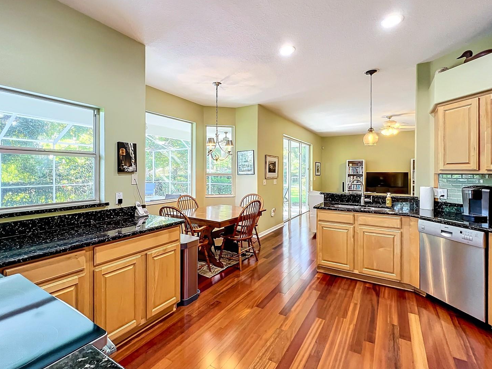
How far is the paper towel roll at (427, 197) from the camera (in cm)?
285.7
